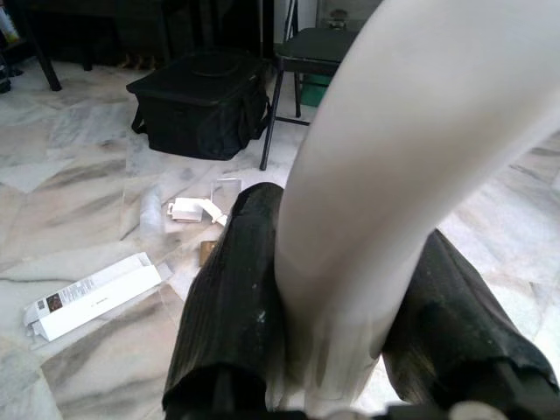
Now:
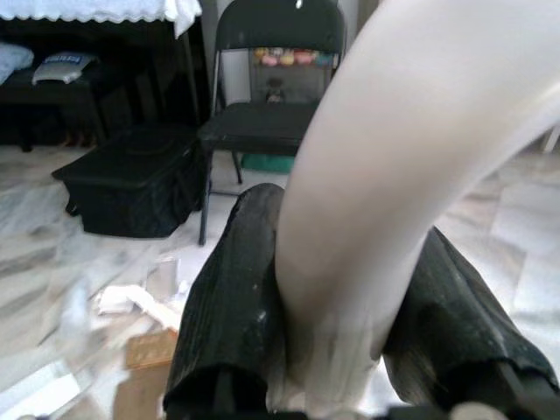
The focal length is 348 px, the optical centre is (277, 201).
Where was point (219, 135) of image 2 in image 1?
[298, 56]
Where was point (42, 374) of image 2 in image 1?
[129, 262]
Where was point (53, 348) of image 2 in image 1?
[134, 243]
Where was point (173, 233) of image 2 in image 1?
[234, 156]
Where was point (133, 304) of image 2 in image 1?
[202, 215]
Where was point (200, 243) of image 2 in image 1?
[262, 168]
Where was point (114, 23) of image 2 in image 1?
out of view
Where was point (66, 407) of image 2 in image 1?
[151, 290]
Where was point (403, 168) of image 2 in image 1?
moved
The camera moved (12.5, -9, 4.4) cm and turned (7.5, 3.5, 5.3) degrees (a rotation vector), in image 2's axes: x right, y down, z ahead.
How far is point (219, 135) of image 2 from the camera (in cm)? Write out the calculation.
Match in image 1: (298, 56)
Lens distortion: small
Corrected for the turn = (298, 56) rotated by (-7.5, -3.5, -5.3) degrees = (265, 107)
Disparity in x = 265 - 219 = 46 px
Pixels from centre = 265 - 277 = -12 px
Depth = (focal length * move right - pixels from centre * move ahead) / disparity = (348 * 12.5 - (-12) * 4.4) / 46 = (4350 - (-52.8)) / 46 = 4402.8 / 46 = 95.7 cm
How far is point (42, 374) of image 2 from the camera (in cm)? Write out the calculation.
Match in image 1: (129, 262)
Lens distortion: small
Corrected for the turn = (129, 262) rotated by (-7.5, -3.5, -5.3) degrees = (106, 328)
Disparity in x = 106 - 42 = 64 px
Pixels from centre = 106 - 277 = -171 px
Depth = (focal length * move right - pixels from centre * move ahead) / disparity = (348 * 12.5 - (-171) * 4.4) / 64 = (4350 - (-752.4)) / 64 = 5102.4 / 64 = 79.7 cm
